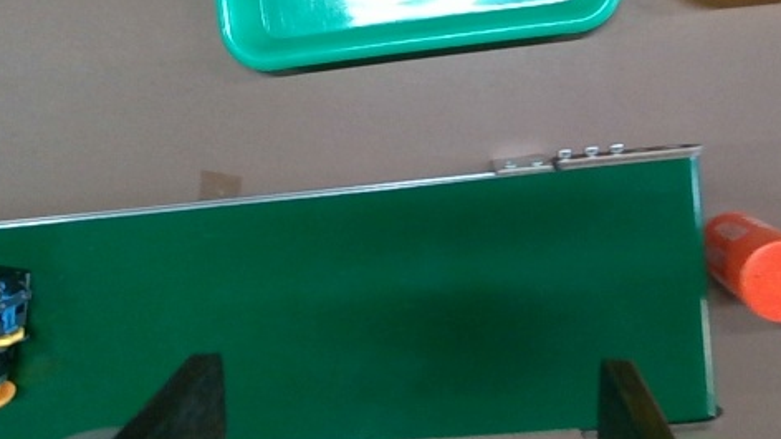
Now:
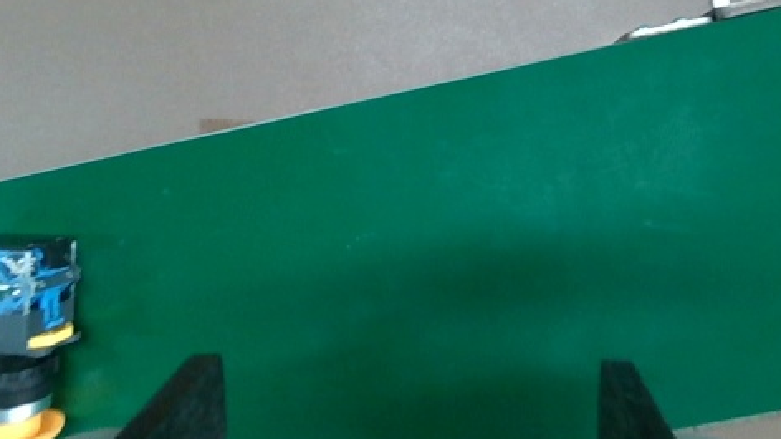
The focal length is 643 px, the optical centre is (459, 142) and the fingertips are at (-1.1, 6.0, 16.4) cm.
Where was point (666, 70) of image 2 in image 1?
[518, 199]
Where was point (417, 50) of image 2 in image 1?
[366, 139]
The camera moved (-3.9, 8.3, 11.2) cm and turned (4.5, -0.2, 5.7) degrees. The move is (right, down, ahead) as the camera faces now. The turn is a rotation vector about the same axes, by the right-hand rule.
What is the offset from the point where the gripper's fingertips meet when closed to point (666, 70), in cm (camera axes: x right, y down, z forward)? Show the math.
Match in image 1: (518, 199)
Lens distortion: small
Corrected for the turn = (518, 199) rotated by (-4.5, 0.2, -5.7) degrees = (529, 244)
Disparity in y = 244 - 70 = 174 px
Pixels from centre = 244 - 142 = 102 px
Depth = (focal length * move down - pixels from centre * move ahead) / disparity = (643 * 8.3 - 102 * 11.2) / 174 = (5336.9 - 1142.4) / 174 = 4194.5 / 174 = 24.1 cm
Right of the camera = (x - centre x) * depth / focal length = (666 - 459) * 24.1 / 643 = 7.8 cm
Down from the camera = (y - centre y) * depth / focal length = (70 - 142) * 24.1 / 643 = -2.7 cm
Offset = (right, down, depth) - fingertips = (7.8, -2.7, 24.1) - (-1.1, 6.0, 16.4) = (8.9, -8.7, 7.7) cm
Would the fingertips close on that exact spot? no
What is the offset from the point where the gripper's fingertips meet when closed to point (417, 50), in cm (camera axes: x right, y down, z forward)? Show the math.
Match in image 1: (366, 139)
Lens distortion: small
Corrected for the turn = (366, 139) rotated by (-4.5, 0.2, -5.7) degrees = (371, 199)
Disparity in y = 199 - 50 = 149 px
Pixels from centre = 199 - 142 = 57 px
Depth = (focal length * move down - pixels from centre * move ahead) / disparity = (643 * 8.3 - 57 * 11.2) / 149 = (5336.9 - 638.4) / 149 = 4698.5 / 149 = 31.5 cm
Right of the camera = (x - centre x) * depth / focal length = (417 - 459) * 31.5 / 643 = -2.1 cm
Down from the camera = (y - centre y) * depth / focal length = (50 - 142) * 31.5 / 643 = -4.5 cm
Offset = (right, down, depth) - fingertips = (-2.1, -4.5, 31.5) - (-1.1, 6.0, 16.4) = (-1.0, -10.5, 15.1) cm
Would the fingertips close on that exact spot? no
